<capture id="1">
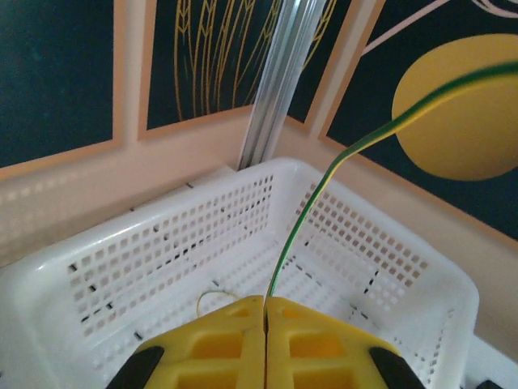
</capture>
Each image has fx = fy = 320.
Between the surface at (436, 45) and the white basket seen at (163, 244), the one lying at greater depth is the surface at (436, 45).
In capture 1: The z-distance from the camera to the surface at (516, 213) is 40.0 cm.
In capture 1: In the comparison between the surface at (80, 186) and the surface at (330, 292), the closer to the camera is the surface at (80, 186).
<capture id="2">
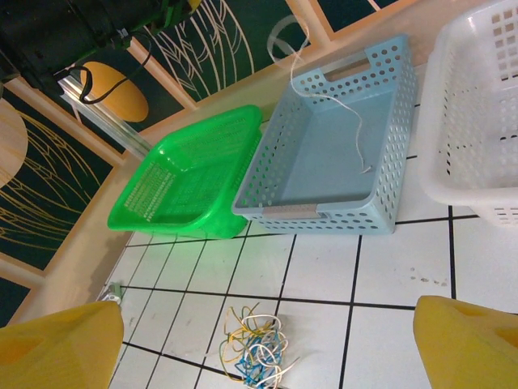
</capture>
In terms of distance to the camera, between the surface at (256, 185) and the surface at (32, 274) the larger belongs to the surface at (32, 274).
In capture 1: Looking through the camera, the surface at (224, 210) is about 35.7 cm away.
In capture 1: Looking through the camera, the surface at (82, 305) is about 25.4 cm away.
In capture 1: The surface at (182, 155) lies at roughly 44.6 cm from the camera.
